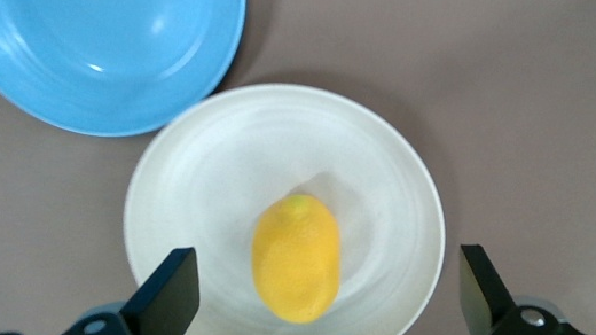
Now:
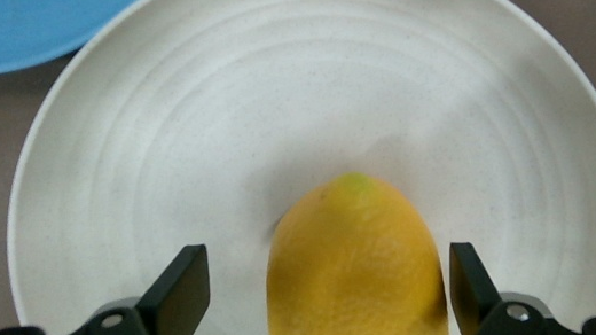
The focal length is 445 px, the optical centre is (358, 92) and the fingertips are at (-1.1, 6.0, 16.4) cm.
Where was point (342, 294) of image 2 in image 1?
[286, 253]
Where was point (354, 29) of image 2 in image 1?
[305, 116]
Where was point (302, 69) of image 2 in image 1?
[276, 135]
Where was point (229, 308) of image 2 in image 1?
[234, 258]
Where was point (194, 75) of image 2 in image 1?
[220, 135]
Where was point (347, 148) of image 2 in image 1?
[300, 177]
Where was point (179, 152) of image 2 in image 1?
[209, 174]
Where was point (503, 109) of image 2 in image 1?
[385, 161]
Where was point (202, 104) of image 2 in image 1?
[223, 150]
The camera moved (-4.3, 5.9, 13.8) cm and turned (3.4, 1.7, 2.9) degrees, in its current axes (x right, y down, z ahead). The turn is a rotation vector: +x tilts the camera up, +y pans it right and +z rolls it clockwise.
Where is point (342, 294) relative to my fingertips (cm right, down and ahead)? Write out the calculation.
Same point in image 1: (286, 253)
Lens distortion: small
With the camera's turn undone = (286, 253) rotated by (-3.4, -1.7, -2.9) degrees = (280, 288)
Shift in x = 280 − 342 = -62 px
Pixels from centre = 280 − 358 = -78 px
Depth = (focal length × move right − pixels from centre × move ahead) ÷ shift = (445 × (-4.3) − (-78) × 13.8) ÷ (-62) = (-1913.5 − (-1076.4)) ÷ (-62) = -837.1 ÷ (-62) = 13.5 cm
Right of the camera = (x − centre x) × depth ÷ focal length = (342 − 358) × 13.5 ÷ 445 = -0.5 cm
Down from the camera = (y − centre y) × depth ÷ focal length = (294 − 92) × 13.5 ÷ 445 = 6.1 cm
From the fingertips = (right, down, depth) − fingertips = (-0.5, 6.1, 13.5) − (-1.1, 6.0, 16.4) = (0.6, 0.1, -2.9) cm
Between the fingers? maybe
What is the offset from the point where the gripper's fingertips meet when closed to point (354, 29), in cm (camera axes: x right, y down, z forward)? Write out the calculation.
Same point in image 1: (305, 116)
Lens distortion: small
With the camera's turn undone = (305, 116) rotated by (-3.4, -1.7, -2.9) degrees = (293, 146)
Shift in y = 146 − 29 = 117 px
Pixels from centre = 146 − 92 = 54 px
Depth = (focal length × move down − pixels from centre × move ahead) ÷ shift = (445 × 5.9 − 54 × 13.8) ÷ 117 = (2625.5 − 745.2) ÷ 117 = 1880.3 ÷ 117 = 16.1 cm
Right of the camera = (x − centre x) × depth ÷ focal length = (354 − 358) × 16.1 ÷ 445 = -0.1 cm
Down from the camera = (y − centre y) × depth ÷ focal length = (29 − 92) × 16.1 ÷ 445 = -2.3 cm
From the fingertips = (right, down, depth) − fingertips = (-0.1, -2.3, 16.1) − (-1.1, 6.0, 16.4) = (1.0, -8.3, -0.3) cm
Between the fingers? no
